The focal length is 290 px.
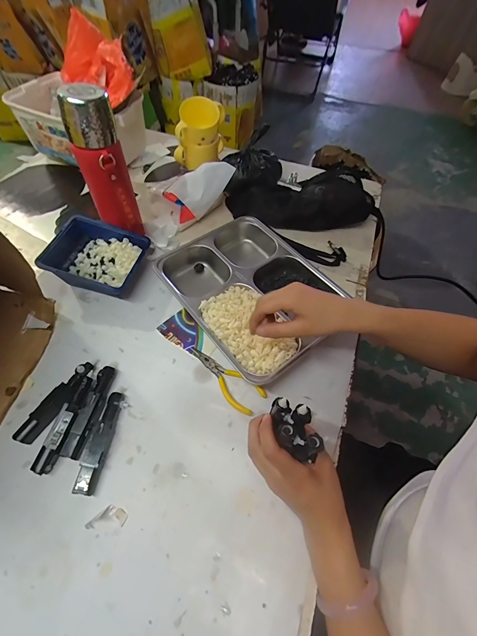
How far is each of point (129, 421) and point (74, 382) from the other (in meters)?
0.093

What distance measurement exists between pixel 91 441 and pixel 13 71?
80.40 inches

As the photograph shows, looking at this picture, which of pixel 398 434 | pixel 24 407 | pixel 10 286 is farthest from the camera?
pixel 398 434

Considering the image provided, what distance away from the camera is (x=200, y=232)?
0.563m

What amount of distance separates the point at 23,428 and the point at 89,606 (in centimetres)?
20.6

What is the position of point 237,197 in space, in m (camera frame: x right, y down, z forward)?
(-0.002, -0.243, 0.586)

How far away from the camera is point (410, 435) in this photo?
1.047 metres

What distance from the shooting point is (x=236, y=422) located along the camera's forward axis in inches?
15.39

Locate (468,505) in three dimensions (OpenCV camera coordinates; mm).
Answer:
(168, 137, 212)

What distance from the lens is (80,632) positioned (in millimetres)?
288

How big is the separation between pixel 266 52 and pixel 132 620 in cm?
267.7

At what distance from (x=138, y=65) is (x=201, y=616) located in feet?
6.101

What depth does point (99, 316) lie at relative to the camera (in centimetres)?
45.9

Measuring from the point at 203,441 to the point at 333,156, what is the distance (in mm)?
1356

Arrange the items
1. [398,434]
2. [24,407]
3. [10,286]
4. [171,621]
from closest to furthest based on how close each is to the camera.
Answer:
[171,621] → [24,407] → [10,286] → [398,434]

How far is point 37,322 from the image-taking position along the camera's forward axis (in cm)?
44.2

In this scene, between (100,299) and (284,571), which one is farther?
(100,299)

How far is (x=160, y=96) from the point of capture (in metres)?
1.551

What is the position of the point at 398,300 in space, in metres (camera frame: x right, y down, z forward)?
(0.768, -0.082, 1.395)

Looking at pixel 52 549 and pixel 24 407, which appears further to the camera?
pixel 24 407

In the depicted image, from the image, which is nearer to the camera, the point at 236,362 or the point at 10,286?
the point at 236,362

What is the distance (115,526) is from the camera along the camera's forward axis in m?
0.332

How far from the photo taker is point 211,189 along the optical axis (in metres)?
0.555
